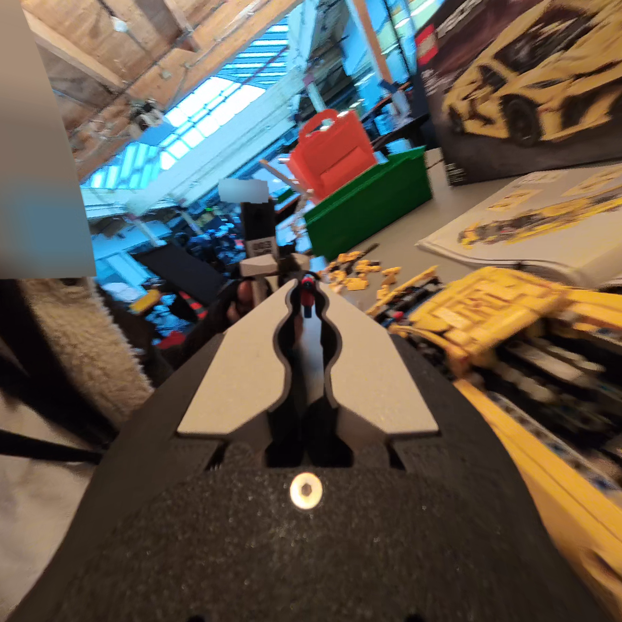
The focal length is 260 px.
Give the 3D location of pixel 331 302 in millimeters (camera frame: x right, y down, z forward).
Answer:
(9, -4, 113)

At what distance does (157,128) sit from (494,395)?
5.519 meters

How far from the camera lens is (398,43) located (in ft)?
7.311

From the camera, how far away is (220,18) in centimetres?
380.7

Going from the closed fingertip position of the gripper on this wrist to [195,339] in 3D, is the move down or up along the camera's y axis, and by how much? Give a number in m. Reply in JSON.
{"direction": "down", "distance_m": 0.057}

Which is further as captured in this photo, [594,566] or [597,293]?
[597,293]

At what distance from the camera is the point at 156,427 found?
0.212ft

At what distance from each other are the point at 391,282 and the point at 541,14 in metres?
0.336

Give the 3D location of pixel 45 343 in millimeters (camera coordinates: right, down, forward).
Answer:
(-226, 28, 222)

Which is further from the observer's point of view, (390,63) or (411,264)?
(390,63)

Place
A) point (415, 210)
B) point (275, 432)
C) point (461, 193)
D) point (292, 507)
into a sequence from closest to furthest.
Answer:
1. point (292, 507)
2. point (275, 432)
3. point (461, 193)
4. point (415, 210)

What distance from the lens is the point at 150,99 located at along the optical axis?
4076 mm

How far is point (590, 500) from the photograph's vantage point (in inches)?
3.66

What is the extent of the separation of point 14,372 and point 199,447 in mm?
265

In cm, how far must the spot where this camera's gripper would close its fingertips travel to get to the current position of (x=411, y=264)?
28.9

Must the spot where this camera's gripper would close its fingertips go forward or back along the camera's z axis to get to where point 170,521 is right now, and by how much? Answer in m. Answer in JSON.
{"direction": "back", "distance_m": 0.107}

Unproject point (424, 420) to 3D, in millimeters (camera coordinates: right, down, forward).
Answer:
(29, 28, 66)

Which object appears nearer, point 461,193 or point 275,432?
point 275,432

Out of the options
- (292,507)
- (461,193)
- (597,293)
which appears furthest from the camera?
(461,193)

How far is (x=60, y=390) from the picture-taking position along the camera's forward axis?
0.757ft

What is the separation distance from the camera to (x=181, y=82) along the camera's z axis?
415.6cm

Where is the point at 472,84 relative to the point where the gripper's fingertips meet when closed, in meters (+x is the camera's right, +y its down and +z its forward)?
(0.247, -0.330, 0.246)

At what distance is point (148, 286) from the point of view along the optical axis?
12.214ft

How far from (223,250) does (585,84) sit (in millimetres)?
5045

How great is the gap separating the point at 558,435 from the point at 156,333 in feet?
12.787

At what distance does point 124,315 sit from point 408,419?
375 millimetres

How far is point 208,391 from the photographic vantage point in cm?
7.4
